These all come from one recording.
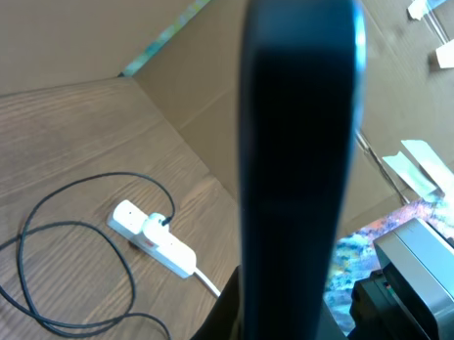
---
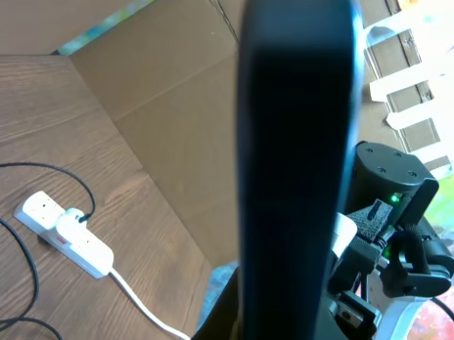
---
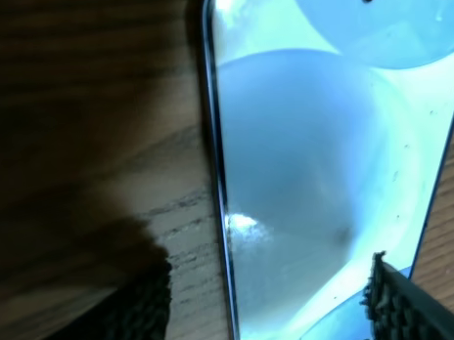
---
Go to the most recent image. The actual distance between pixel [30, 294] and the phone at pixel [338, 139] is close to 9.1 cm.
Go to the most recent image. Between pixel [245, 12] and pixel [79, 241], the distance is 6.7 cm.
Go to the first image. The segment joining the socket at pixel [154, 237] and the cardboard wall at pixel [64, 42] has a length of 38.4 cm.
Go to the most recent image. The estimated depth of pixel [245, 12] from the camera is 6.3 cm.
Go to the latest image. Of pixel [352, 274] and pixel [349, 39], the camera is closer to pixel [349, 39].
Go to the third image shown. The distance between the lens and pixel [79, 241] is 8.4 cm.
